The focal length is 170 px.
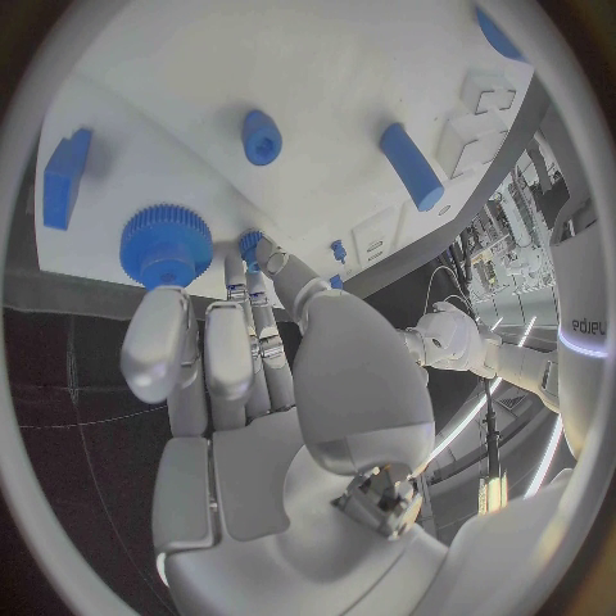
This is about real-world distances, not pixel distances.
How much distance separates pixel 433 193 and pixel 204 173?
0.361ft

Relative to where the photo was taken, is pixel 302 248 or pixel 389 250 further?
pixel 389 250

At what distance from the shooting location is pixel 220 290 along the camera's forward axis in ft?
0.578

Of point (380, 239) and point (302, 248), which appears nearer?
point (302, 248)

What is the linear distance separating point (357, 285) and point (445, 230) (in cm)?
24.9

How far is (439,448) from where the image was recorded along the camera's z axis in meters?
1.608

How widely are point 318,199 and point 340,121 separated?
0.045 m

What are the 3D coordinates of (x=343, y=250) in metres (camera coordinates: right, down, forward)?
(0.045, -0.051, 0.186)

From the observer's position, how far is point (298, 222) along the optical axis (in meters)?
0.114

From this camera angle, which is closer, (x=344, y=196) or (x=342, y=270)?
(x=344, y=196)

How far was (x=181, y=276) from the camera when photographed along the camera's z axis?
94 millimetres

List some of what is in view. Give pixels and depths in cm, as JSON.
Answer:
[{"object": "blue gear", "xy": [164, 245], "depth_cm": 7.6}]

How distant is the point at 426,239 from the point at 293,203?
1.164 ft

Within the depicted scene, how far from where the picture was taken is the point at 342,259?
19.0 centimetres

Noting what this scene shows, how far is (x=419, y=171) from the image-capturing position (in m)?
0.061

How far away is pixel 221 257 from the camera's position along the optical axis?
5.17 inches

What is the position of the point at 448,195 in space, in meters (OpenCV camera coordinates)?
(0.189, -0.117, 0.159)

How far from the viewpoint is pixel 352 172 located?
0.293 feet
